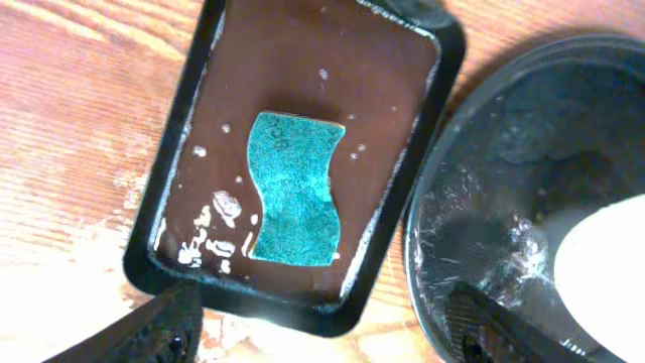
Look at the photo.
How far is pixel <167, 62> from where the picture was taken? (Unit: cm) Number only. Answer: 25.0
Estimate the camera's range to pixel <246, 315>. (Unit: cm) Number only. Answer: 25.9
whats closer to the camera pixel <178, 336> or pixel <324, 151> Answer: pixel <178, 336>
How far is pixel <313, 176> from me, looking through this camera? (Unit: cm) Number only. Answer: 26.7
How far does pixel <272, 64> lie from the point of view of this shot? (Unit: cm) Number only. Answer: 25.6
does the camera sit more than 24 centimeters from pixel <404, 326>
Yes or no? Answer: yes
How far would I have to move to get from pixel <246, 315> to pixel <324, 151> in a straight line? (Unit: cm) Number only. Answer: 14.4
